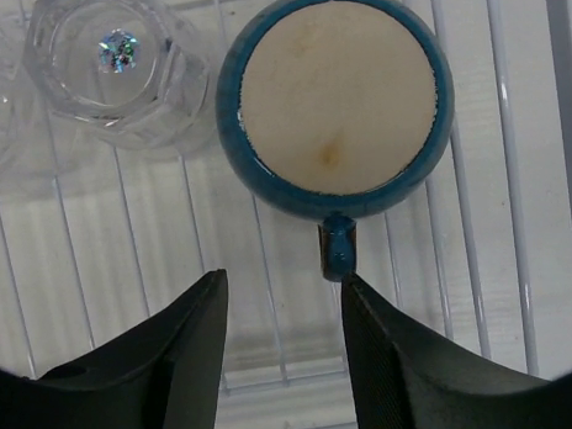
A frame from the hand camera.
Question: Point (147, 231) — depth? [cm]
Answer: 24.6

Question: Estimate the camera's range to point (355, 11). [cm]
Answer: 15.2

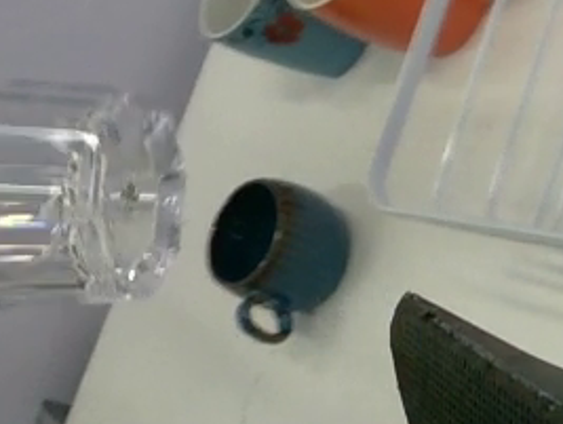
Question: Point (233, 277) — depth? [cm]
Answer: 54.8

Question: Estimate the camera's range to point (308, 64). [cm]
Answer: 59.7

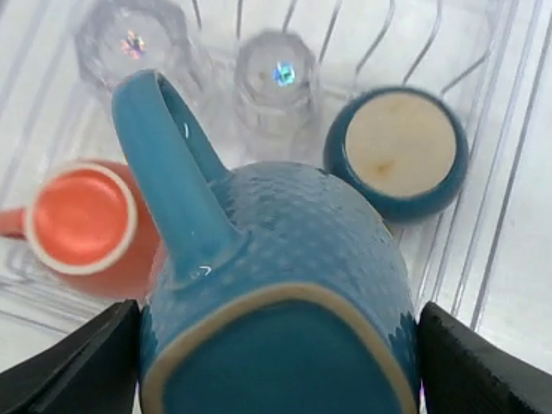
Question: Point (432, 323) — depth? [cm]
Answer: 12.5

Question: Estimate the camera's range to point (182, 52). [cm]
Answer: 32.4

